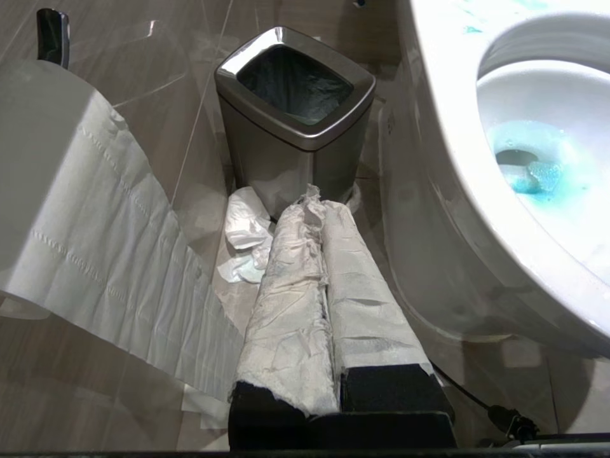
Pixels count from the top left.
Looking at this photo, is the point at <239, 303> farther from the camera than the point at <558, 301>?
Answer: yes
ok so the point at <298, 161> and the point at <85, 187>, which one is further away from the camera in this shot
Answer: the point at <298, 161>
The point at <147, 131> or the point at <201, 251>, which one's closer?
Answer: the point at <147, 131>
